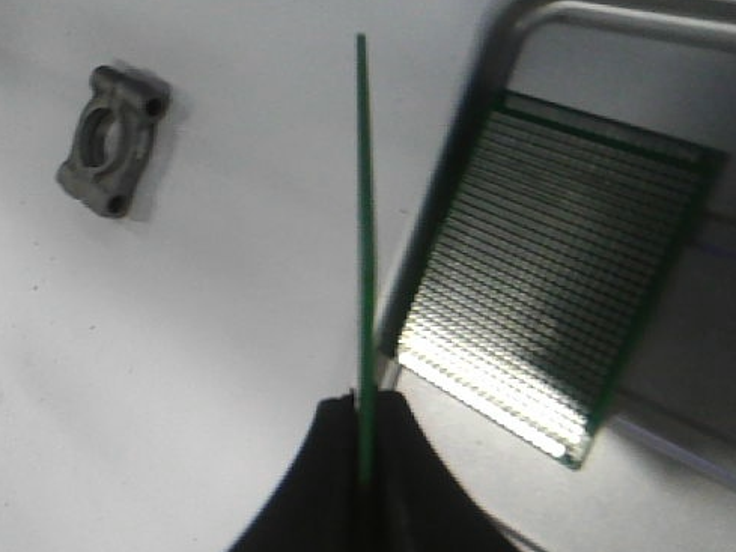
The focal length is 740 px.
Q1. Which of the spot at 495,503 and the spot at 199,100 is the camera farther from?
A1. spot at 199,100

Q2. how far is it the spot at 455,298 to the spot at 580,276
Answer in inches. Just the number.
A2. 1.4

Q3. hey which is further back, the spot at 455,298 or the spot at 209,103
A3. spot at 209,103

